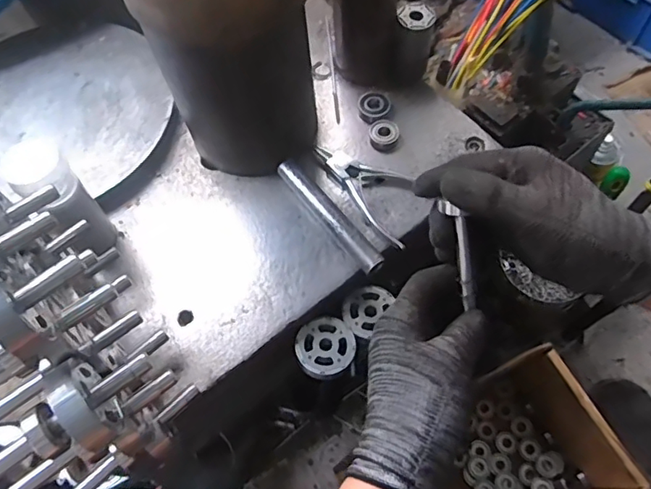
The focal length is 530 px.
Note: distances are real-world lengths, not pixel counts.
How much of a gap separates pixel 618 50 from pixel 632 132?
243mm

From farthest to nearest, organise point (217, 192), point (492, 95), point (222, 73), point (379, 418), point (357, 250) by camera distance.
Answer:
point (492, 95) → point (217, 192) → point (357, 250) → point (222, 73) → point (379, 418)

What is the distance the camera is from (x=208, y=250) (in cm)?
50.0

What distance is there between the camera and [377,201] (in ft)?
1.66

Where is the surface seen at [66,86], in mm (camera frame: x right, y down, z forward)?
(-282, -172, 571)

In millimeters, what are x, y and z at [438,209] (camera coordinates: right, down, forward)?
(78, -25, 366)

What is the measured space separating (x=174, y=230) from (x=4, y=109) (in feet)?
0.78

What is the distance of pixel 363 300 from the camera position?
49.9 cm

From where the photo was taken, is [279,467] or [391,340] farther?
[279,467]

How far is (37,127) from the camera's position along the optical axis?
0.54 metres

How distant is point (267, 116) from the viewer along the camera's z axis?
0.45 metres

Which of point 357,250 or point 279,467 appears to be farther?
point 279,467

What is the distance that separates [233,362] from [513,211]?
0.844ft

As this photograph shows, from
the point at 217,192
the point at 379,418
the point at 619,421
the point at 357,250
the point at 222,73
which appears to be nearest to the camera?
the point at 379,418

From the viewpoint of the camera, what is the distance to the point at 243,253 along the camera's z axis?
19.39 inches

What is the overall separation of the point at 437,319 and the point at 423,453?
9.6 cm

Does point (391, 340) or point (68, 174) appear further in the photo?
point (68, 174)

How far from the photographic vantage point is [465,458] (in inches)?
31.03

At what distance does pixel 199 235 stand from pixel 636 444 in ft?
2.34

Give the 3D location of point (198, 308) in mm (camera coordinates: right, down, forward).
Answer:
(-112, 56, 472)

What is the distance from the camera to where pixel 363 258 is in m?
0.47

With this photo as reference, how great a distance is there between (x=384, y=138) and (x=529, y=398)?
476 millimetres

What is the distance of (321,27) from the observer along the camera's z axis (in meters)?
0.62
